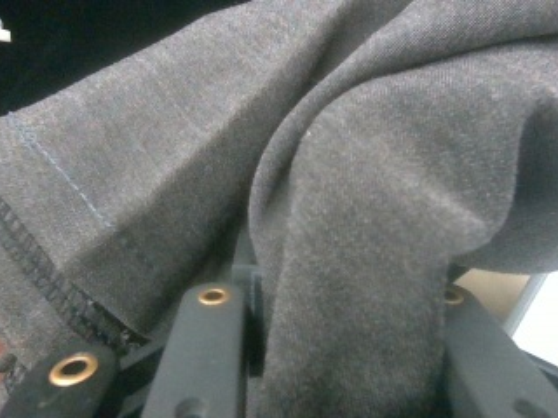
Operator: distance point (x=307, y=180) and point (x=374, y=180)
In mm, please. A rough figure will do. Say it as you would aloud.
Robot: Eleven millimetres.
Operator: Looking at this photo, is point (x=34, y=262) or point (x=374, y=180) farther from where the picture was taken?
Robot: Point (x=34, y=262).
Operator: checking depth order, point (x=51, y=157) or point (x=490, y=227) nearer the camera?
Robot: Point (x=490, y=227).
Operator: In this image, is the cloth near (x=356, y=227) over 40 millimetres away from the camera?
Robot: Yes.
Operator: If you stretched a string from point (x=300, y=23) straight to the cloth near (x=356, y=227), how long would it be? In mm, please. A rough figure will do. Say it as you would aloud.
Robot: Sixty millimetres.
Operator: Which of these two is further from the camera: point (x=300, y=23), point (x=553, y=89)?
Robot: Point (x=300, y=23).
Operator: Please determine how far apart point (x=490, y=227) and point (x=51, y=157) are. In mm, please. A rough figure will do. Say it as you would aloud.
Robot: Ninety-five millimetres.
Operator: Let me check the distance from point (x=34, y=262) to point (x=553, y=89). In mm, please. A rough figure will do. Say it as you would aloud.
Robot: One hundred thirteen millimetres.
